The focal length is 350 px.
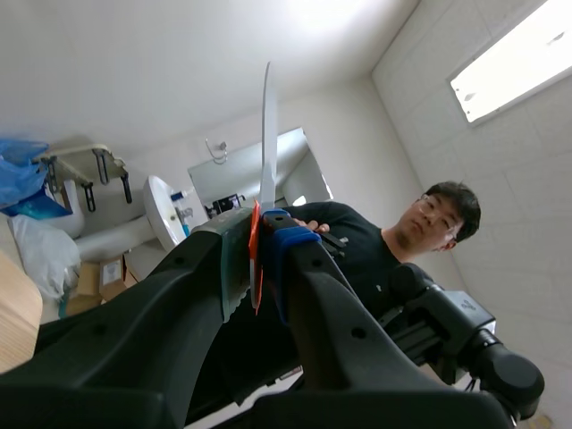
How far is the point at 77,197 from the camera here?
215.5 centimetres

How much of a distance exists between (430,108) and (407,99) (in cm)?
22.9

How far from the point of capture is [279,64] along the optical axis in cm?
198.2

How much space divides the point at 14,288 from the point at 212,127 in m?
2.097

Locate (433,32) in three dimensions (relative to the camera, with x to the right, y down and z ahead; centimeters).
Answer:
(75.2, -95.3, 182.9)

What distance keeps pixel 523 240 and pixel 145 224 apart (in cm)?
223.5

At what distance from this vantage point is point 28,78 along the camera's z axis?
135.7 centimetres

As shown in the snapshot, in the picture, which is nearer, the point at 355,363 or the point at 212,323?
the point at 355,363

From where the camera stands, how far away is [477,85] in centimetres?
168.2

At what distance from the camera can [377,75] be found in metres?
2.514

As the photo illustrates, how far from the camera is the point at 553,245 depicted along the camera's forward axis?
1.676 m

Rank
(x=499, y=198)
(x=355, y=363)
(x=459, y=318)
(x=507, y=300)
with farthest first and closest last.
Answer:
(x=507, y=300)
(x=499, y=198)
(x=459, y=318)
(x=355, y=363)

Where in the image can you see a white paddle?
(266,125)

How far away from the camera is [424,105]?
2158 mm

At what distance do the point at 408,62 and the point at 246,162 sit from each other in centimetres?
133.3

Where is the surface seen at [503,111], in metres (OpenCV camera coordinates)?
(0.992, -0.475, 1.618)

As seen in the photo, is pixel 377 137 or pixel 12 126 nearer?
pixel 12 126

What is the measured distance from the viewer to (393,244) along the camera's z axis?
44.09 inches
